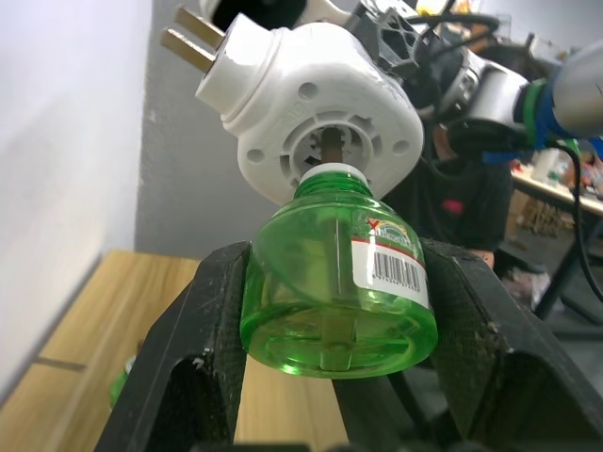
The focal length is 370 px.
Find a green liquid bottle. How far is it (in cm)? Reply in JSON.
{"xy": [337, 278], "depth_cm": 6.7}
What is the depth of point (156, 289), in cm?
47.6
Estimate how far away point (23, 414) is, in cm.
28.9
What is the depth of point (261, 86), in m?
0.109
